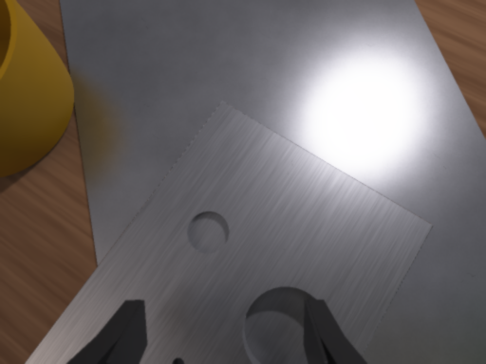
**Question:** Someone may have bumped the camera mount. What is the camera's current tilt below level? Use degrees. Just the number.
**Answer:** 74

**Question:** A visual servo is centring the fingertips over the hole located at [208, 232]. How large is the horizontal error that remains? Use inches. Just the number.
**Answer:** 1.7

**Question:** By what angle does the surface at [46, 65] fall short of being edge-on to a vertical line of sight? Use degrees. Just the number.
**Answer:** 3

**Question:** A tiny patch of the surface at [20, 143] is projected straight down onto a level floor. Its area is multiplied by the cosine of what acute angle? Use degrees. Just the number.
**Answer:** 85

